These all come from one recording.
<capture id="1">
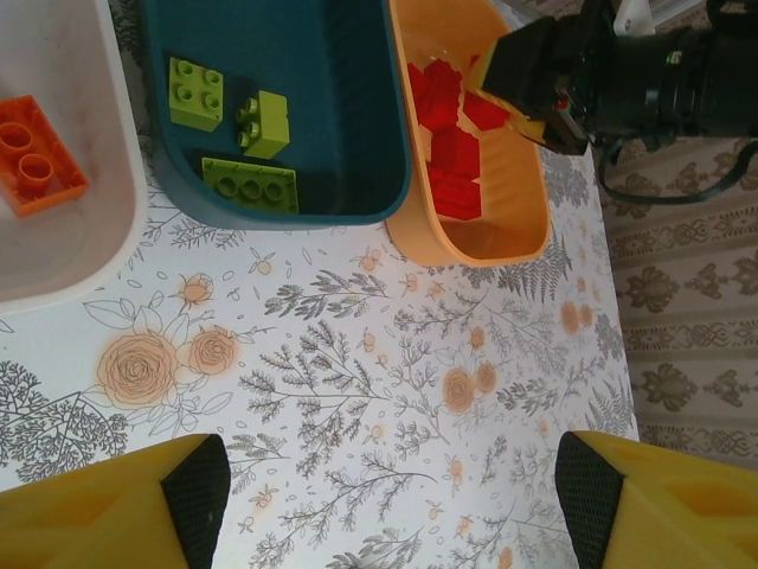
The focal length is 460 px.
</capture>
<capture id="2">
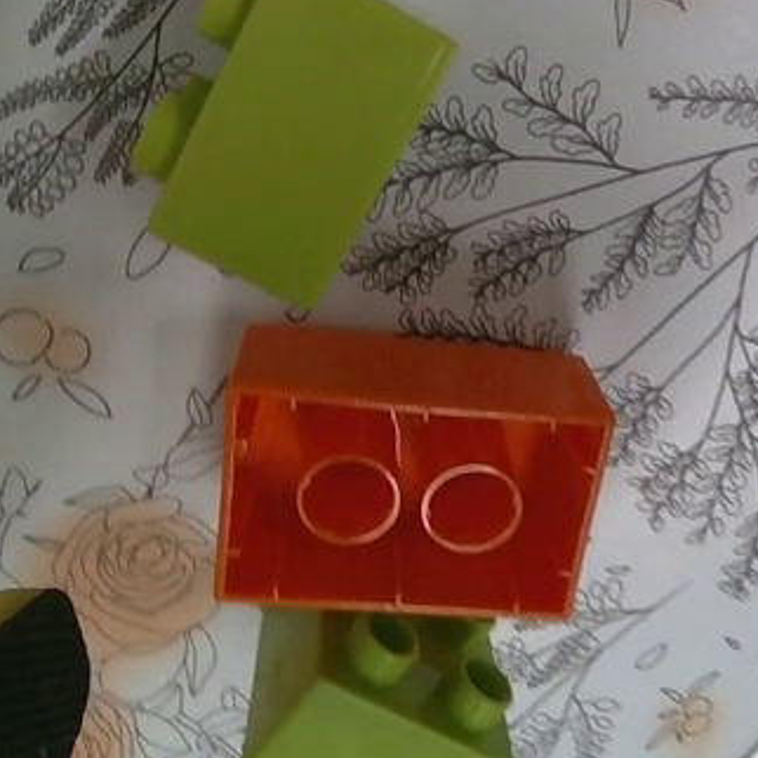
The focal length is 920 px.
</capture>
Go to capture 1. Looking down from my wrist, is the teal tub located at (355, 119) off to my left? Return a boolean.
true
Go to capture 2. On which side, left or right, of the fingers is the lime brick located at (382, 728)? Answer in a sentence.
To reach the lime brick located at (382, 728), the hand has to go left.
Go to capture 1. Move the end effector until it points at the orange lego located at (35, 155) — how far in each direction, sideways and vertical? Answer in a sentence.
Aiming the tool tip at the orange lego located at (35, 155) without moving forward requires 168 mm left and 33 mm up.
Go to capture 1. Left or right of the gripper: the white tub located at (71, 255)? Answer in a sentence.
The side of the gripper that the white tub located at (71, 255) is on is the left.
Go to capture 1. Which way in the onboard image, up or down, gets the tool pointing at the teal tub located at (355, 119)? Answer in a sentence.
To line up on the teal tub located at (355, 119), the camera view shows the gripper should go up.
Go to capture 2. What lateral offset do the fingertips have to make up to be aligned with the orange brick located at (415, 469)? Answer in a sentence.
The side-to-side move that centers the gripper on the orange brick located at (415, 469) is 7 mm left.
